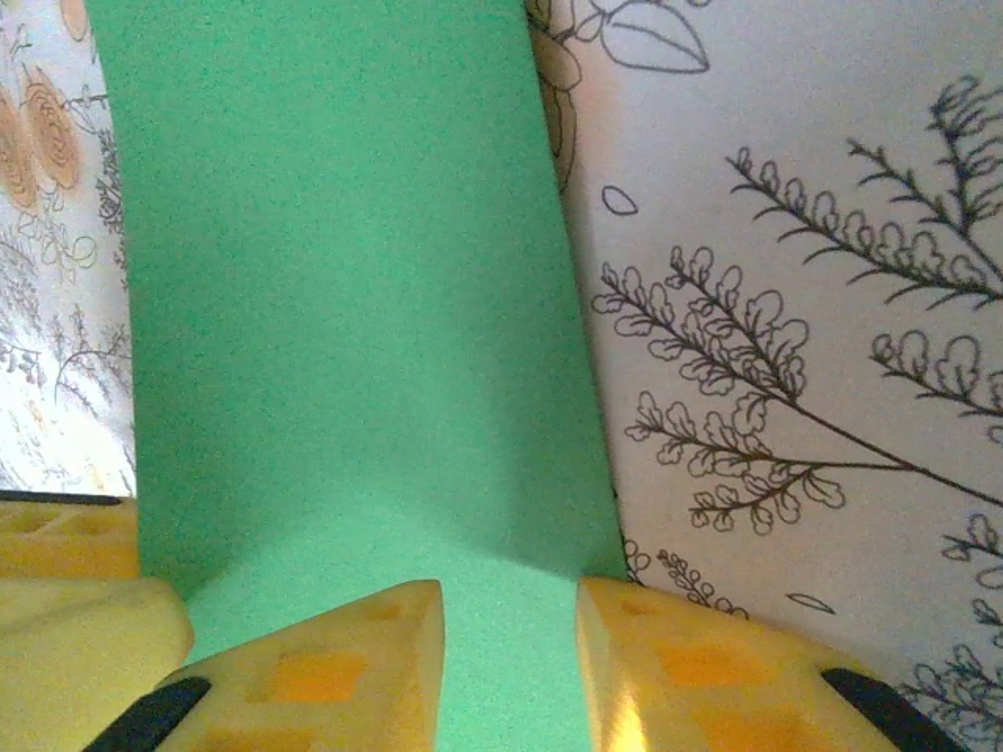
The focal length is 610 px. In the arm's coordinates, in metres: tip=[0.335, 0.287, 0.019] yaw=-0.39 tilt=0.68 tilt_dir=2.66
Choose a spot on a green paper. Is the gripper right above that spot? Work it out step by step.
Green paper: at (367, 408)
Where the gripper would land: (531, 592)
Error right in the image ≈ -0.034 m
Error up in the image ≈ 0.024 m
Image right, in the arm's axes = (cos(yaw), sin(yaw)) = (cos(-0.39), sin(-0.39)) = (0.925, -0.380)
Image up, in the arm's axes = (-sin(yaw), cos(yaw)) = (0.380, 0.925)
Move = error right × image right + error up × image up = -0.034 × (0.925, -0.380) + 0.024 × (0.380, 0.925) = (-0.022, 0.035) m
Goal = tip + move = (0.335, 0.287) + (-0.022, 0.035) = (0.313, 0.322) m
Distance to move = √((-0.022)² + 0.035²) = 0.041 m
Lined up (within 0.02 m)? 0.041 ≥ 0.02, so no
